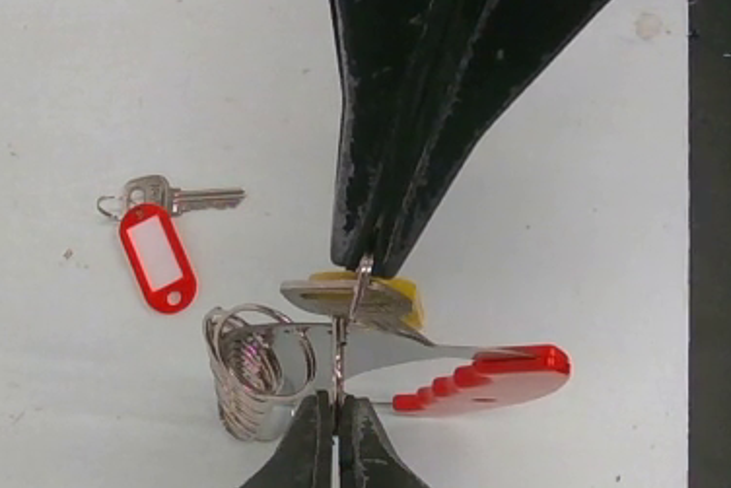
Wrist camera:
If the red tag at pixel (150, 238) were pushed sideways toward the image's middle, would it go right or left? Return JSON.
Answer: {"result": "right"}
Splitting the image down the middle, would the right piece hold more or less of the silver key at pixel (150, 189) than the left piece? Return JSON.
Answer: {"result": "less"}
